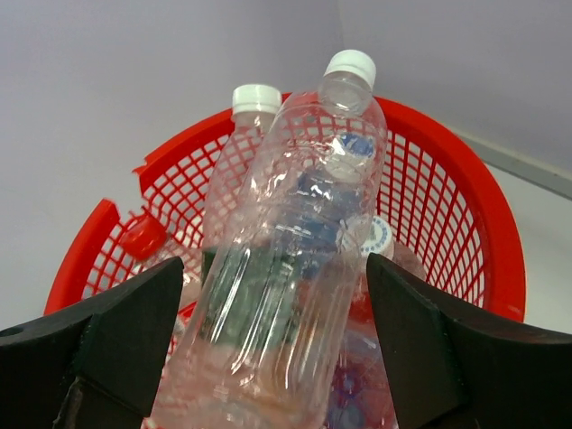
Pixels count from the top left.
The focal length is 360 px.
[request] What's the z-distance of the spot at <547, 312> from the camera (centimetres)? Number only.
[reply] 32.2
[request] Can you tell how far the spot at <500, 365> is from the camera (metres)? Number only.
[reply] 0.057
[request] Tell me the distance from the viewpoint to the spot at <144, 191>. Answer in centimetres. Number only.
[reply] 25.3
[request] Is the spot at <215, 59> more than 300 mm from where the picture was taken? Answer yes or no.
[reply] yes
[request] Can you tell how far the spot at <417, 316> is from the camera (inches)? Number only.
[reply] 3.7
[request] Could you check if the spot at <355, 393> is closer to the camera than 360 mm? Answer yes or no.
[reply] yes
